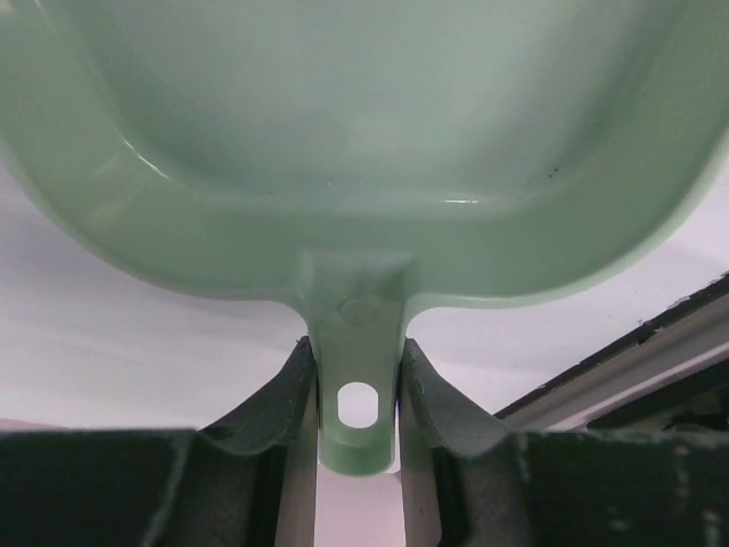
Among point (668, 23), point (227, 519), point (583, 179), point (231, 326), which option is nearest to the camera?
point (227, 519)

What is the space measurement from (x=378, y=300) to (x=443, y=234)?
2.6 cm

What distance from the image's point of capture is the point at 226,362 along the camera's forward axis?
0.21 m

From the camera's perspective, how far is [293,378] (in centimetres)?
10.0

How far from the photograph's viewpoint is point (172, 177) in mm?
119

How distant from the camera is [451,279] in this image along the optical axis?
115 millimetres

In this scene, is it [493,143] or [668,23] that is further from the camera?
[493,143]

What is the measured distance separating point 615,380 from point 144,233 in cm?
22.1

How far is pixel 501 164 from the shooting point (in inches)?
4.58

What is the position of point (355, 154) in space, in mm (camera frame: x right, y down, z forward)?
(-3, -32, 115)

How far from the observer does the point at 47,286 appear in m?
0.17

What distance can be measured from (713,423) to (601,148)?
17.7 cm

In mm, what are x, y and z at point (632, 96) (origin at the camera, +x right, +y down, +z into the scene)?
(59, -40, 99)

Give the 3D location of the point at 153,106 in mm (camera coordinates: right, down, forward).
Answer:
(-52, -41, 107)

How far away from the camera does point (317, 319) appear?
115 mm

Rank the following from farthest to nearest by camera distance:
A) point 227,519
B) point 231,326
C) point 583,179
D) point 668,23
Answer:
point 231,326 → point 583,179 → point 668,23 → point 227,519

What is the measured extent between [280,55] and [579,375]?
20.4 cm

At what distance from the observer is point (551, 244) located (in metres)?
0.11

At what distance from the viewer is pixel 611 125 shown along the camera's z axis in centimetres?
10.4

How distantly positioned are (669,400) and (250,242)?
0.21 metres

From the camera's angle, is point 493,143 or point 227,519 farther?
point 493,143

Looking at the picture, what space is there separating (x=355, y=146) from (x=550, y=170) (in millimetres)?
51

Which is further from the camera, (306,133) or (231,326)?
(231,326)
